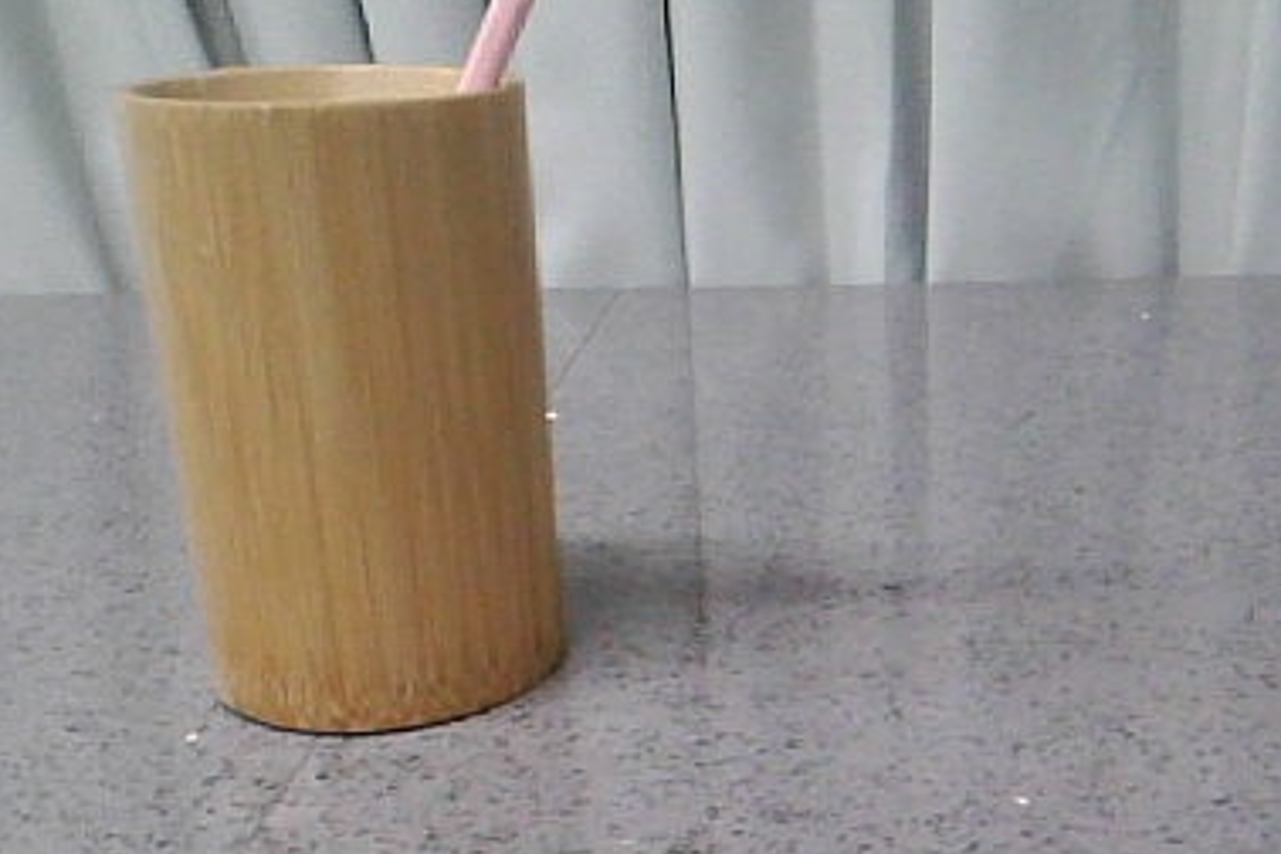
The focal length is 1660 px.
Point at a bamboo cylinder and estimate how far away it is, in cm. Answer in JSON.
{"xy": [333, 215], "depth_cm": 31.9}
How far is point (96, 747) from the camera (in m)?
0.361
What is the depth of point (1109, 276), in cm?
75.4
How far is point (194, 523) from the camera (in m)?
0.360
